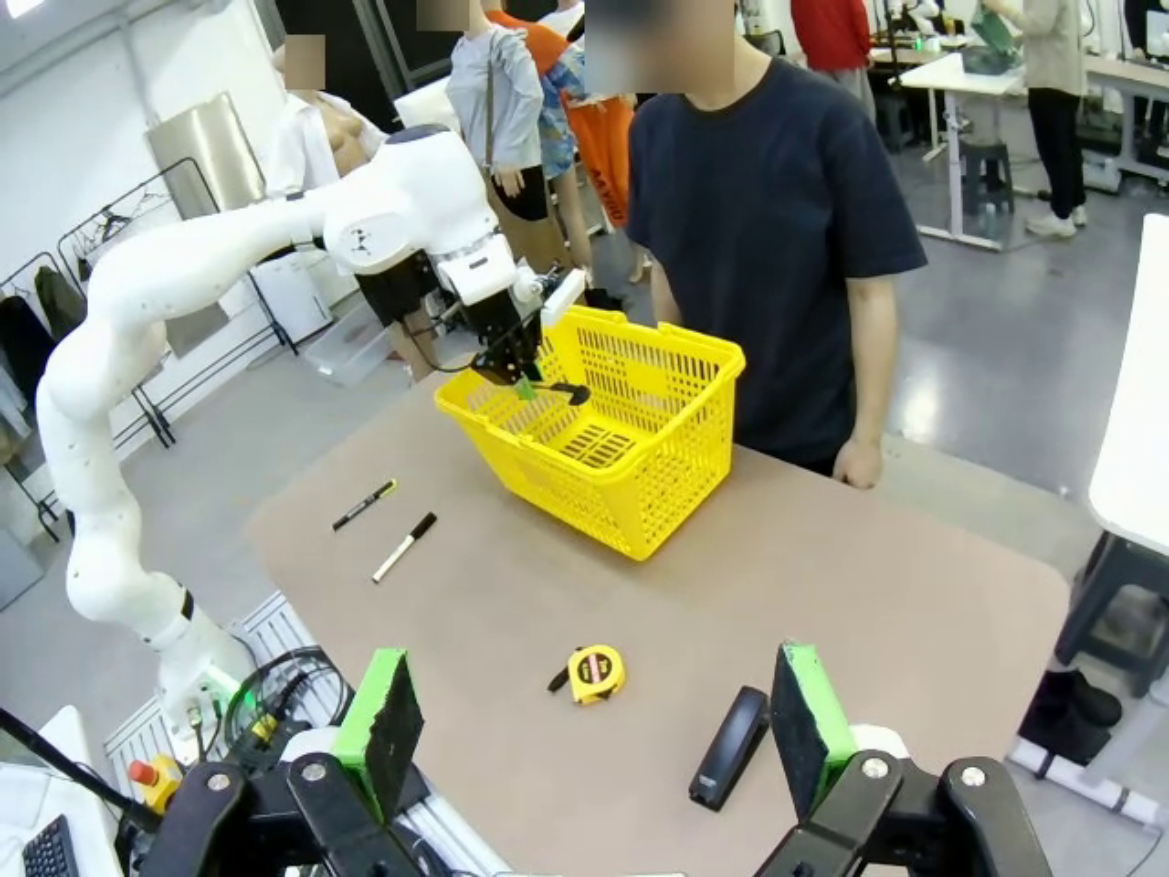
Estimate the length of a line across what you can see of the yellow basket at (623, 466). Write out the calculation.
Physical span ≈ 27.3 cm
Edge pixels: (541, 506), (640, 325)
Span in pixels = √((640 − 541)² + (506 − 325)²) = 206 px
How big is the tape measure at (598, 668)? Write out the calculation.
Physical span ≈ 6.9 cm
Edge pixels: (575, 699), (614, 648)
Span in pixels = √((614 − 575)² + (699 − 648)²) = 64 px
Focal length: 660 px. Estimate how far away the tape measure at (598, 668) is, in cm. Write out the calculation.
Distance = focal length × physical span ÷ span in pixels = 660 × 6.9 ÷ 64 = 71.2 cm
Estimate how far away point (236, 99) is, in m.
3.478
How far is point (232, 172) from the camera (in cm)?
363.2
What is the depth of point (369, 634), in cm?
83.6
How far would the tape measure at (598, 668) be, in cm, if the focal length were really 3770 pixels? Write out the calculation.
Distance = focal length × physical span ÷ span in pixels = 3770 × 6.9 ÷ 64 = 406.5 cm
